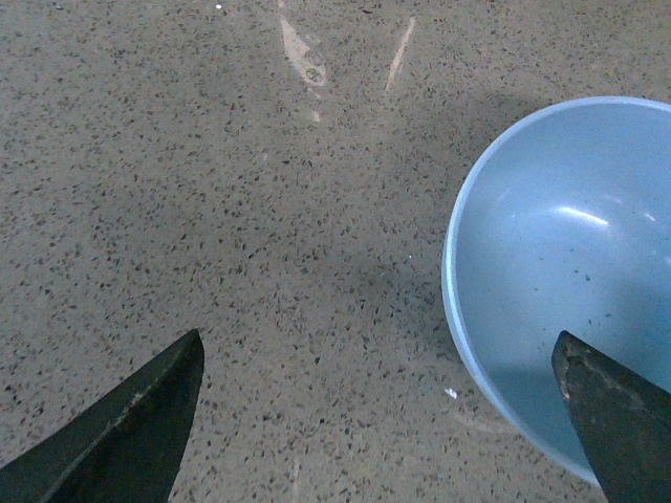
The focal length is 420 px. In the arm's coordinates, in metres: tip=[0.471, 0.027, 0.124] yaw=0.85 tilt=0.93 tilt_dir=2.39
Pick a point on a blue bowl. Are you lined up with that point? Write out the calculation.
Blue bowl: at (558, 243)
Going straight down, the gripper lands at: (345, 383)
Error right in the image ≈ 0.099 m
Error up in the image ≈ 0.063 m
Image right, in the arm's axes = (cos(yaw), sin(yaw)) = (cos(0.85), sin(0.85)) = (0.660, 0.751)
Image up, in the arm's axes = (-sin(yaw), cos(yaw)) = (-0.751, 0.660)
Move = error right * image right + error up * image up = 0.099 * (0.660, 0.751) + 0.063 * (-0.751, 0.660) = (0.018, 0.116) m
Goal = tip + move = (0.471, 0.027) + (0.018, 0.116) = (0.489, 0.143) m
Length of the move = sqrt(0.018^2 + 0.116^2) = 0.117 m
Lined up (within 0.02 m)? 0.117 >= 0.02, so no
